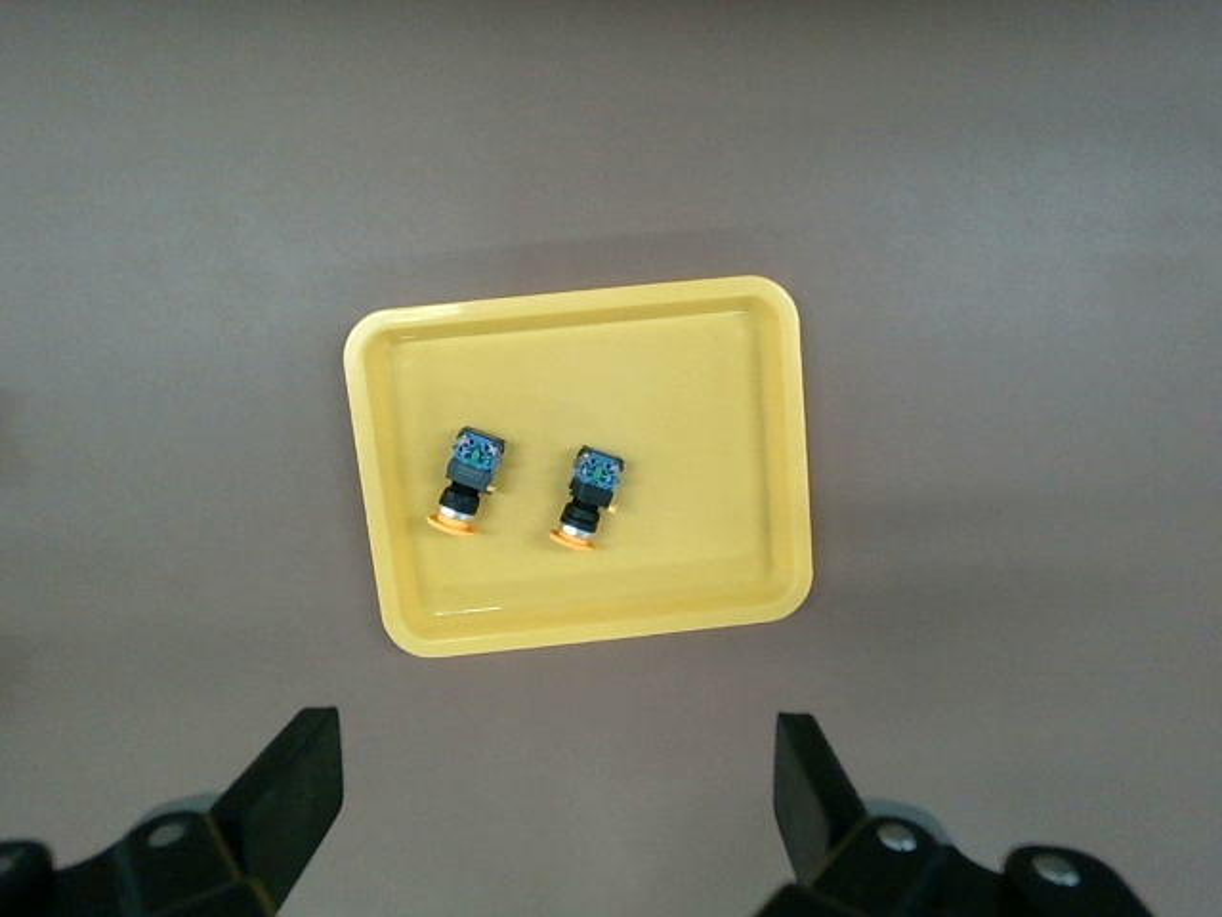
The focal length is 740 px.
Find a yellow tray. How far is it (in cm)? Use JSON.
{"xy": [676, 377], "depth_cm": 57.1}
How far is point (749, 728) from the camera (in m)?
0.62
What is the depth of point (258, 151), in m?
0.54
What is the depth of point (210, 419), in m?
0.56
